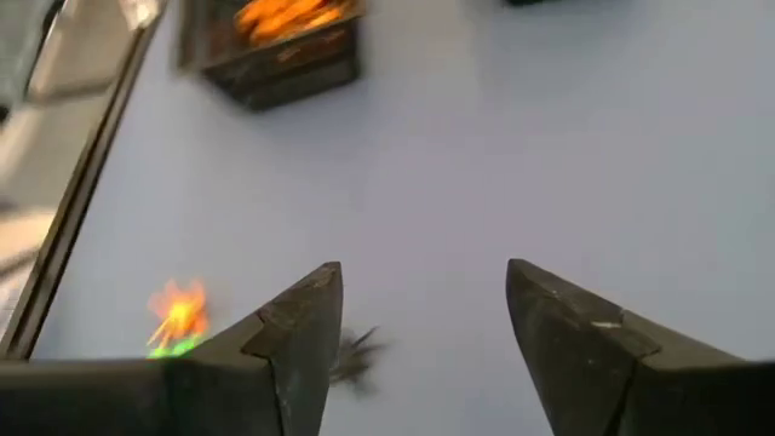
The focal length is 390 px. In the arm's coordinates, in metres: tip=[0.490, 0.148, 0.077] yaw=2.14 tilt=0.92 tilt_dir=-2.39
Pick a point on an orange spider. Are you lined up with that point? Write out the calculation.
Orange spider: at (176, 304)
Where the gripper would land, going straight down: (448, 342)
Gap right in the picture: about -0.136 m
Gap up in the picture: about 0.022 m
Picture right, in the arm's axes = (cos(yaw), sin(yaw)) = (cos(2.14), sin(2.14)) = (-0.539, 0.842)
Picture up, in the arm's axes = (-sin(yaw), cos(yaw)) = (-0.842, -0.539)
Move = gap right * picture right + gap up * picture up = -0.136 * (-0.539, 0.842) + 0.022 * (-0.842, -0.539) = (0.055, -0.126) m
Target = tip + move = (0.490, 0.148) + (0.055, -0.126) = (0.545, 0.022) m
Distance to move = sqrt(0.055^2 + (-0.126)^2) = 0.137 m
Lined up (within 0.02 m)? 0.137 >= 0.02, so no
